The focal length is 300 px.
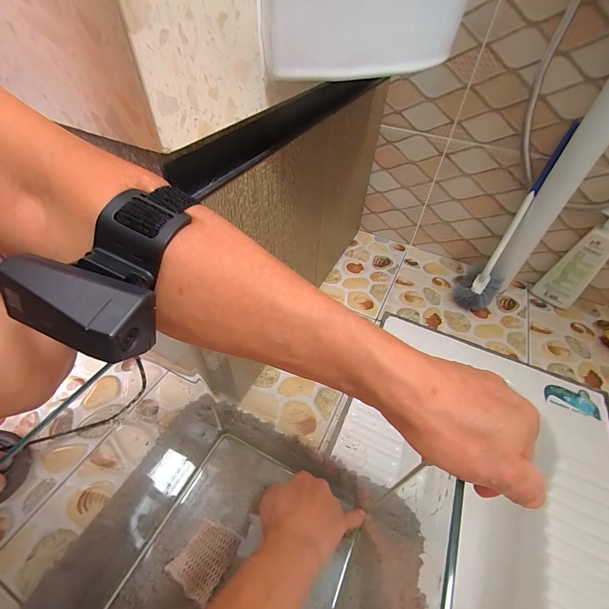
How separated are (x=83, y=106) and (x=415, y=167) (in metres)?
0.678

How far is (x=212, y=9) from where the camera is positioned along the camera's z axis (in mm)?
173

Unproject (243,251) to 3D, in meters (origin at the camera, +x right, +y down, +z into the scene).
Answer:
(-0.035, -0.030, 0.172)

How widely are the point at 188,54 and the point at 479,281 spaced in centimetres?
68.2

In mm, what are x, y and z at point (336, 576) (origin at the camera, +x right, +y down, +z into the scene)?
(39, 331, 365)

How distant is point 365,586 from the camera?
1.178 feet

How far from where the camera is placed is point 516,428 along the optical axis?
6.53 inches

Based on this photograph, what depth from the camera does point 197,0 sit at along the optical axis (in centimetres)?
16.3

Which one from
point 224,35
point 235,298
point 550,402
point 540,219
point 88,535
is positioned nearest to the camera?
point 235,298

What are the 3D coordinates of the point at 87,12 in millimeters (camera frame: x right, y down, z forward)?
(-103, -139, 142)

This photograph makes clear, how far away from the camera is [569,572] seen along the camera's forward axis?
0.389 m

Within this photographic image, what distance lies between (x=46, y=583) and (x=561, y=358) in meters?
0.878

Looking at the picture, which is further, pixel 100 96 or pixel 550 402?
pixel 550 402

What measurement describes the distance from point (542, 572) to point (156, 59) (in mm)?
660

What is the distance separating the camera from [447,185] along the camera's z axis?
27.33 inches

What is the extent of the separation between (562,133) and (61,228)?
768 millimetres

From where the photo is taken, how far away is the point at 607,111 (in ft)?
1.495

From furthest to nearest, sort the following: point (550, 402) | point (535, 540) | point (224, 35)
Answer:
point (550, 402)
point (535, 540)
point (224, 35)

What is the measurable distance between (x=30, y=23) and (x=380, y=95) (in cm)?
54.1

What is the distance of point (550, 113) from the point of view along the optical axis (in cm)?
53.1

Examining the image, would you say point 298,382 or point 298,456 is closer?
point 298,456

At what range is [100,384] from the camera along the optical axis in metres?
0.519

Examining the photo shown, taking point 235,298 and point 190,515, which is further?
point 190,515
